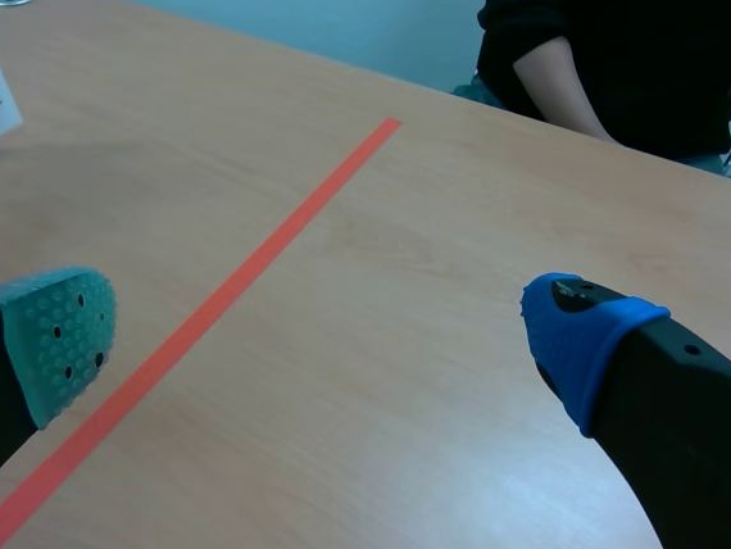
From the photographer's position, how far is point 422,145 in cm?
56.0

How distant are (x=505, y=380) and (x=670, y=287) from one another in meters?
0.189

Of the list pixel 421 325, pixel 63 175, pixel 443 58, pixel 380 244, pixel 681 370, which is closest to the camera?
pixel 681 370

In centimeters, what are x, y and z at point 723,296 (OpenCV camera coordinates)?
(31.1, 2.0, 43.0)

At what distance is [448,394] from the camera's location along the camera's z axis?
35.5 cm

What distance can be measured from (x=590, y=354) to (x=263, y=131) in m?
0.526

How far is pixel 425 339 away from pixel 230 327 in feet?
0.491

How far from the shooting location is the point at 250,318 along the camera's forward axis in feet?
1.285

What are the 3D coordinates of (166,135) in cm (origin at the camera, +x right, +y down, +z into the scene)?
(-22.1, -15.4, 55.5)

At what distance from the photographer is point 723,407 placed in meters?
0.068

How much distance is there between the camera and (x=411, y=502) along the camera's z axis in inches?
11.99

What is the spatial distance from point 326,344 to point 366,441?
8.2 cm

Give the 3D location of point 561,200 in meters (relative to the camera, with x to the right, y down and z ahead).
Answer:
(0.198, -0.075, 0.507)

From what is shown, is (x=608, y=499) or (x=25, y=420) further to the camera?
(x=608, y=499)

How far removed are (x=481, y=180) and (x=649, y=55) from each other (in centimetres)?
39.2

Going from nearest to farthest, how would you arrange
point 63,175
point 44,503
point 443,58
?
point 44,503 < point 63,175 < point 443,58

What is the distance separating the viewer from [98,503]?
0.295 meters

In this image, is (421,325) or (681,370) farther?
(421,325)

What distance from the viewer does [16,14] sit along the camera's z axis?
753 millimetres

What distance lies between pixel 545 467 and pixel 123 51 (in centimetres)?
72.0

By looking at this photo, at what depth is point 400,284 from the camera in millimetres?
423

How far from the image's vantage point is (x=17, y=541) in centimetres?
27.9
